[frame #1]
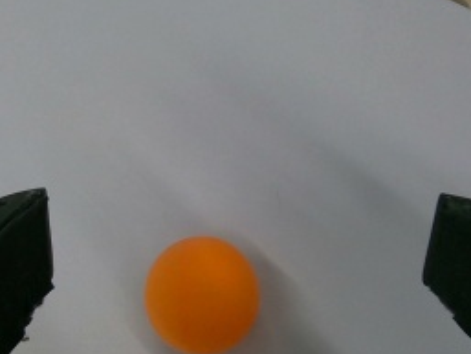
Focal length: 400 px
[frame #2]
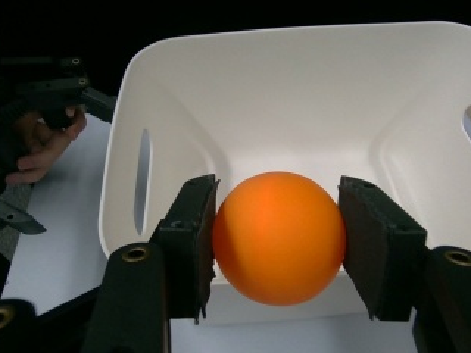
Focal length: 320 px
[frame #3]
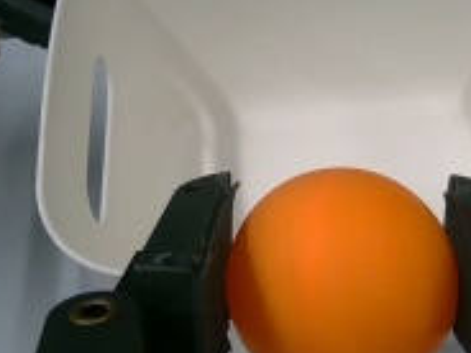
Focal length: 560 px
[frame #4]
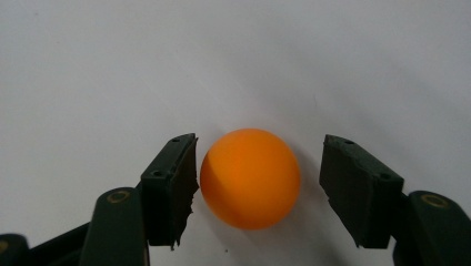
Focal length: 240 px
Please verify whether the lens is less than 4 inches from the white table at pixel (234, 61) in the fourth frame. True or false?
false
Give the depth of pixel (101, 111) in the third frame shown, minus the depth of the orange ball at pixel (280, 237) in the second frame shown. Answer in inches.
11.7
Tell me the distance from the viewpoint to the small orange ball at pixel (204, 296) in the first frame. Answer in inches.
4.8
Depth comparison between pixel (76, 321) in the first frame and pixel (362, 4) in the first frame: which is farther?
pixel (362, 4) in the first frame
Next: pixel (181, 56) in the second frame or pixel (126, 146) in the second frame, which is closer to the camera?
pixel (126, 146) in the second frame
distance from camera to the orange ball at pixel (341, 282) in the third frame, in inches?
3.3
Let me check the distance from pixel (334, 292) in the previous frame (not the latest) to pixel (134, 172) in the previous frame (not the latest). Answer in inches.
8.2
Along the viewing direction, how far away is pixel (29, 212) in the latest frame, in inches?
4.6
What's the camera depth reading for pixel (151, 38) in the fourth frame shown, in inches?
5.6
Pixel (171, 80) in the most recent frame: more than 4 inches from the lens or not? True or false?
true
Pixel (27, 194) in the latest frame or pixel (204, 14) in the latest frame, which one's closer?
pixel (27, 194) in the latest frame
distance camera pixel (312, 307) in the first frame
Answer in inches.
6.0
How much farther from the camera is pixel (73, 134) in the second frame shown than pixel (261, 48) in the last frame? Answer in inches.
5.8
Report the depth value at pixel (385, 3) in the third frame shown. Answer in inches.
12.0
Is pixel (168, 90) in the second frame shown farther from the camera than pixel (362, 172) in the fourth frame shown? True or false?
true
